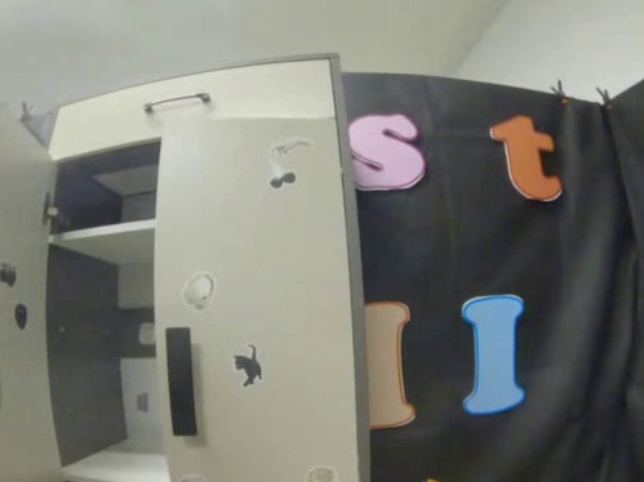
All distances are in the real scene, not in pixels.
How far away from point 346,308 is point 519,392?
621 mm

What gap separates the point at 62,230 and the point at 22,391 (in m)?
0.312

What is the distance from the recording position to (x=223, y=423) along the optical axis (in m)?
0.455

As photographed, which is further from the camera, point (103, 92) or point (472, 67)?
point (472, 67)

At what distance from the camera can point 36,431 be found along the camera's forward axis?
44.6 cm

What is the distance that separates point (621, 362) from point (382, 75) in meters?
1.069

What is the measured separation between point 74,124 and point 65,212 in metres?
0.185

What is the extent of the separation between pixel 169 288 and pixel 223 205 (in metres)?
0.142

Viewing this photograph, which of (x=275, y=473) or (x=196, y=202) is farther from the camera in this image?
(x=196, y=202)

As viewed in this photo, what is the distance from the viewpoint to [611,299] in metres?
0.863

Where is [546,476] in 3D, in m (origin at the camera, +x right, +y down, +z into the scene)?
(0.594, 0.643, 0.778)

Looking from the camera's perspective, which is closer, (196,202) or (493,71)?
(196,202)

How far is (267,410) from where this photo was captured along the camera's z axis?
1.527 ft

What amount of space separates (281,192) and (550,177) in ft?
2.568

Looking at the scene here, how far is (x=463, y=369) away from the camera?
84.9 centimetres

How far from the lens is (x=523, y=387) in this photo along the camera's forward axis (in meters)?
0.840

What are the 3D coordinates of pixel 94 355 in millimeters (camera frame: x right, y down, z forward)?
(-440, 231, 680)

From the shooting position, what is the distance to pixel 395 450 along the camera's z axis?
0.804 meters

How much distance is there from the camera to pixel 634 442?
72.6cm

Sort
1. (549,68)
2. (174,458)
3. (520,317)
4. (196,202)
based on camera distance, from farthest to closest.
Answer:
(549,68), (520,317), (196,202), (174,458)

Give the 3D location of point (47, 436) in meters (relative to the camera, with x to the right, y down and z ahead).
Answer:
(-0.431, 0.319, 0.466)

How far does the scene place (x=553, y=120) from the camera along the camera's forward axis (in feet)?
3.353

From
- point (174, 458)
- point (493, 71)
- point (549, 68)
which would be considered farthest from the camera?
point (493, 71)
